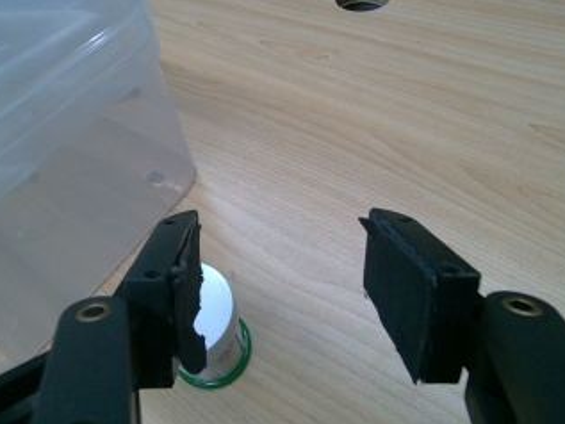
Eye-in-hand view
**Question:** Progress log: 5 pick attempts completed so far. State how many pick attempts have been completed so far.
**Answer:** So far, 5 pick attempts have been completed.

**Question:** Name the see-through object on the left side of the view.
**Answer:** A clear storage bin

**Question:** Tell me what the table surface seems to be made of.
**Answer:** Wood or wood-effect laminate

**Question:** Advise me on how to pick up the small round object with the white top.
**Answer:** Center the open jaws around its sides, then close them gently so it doesn't tip over.

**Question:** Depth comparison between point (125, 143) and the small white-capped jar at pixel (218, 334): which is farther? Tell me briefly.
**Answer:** Point (125, 143), I'd say.

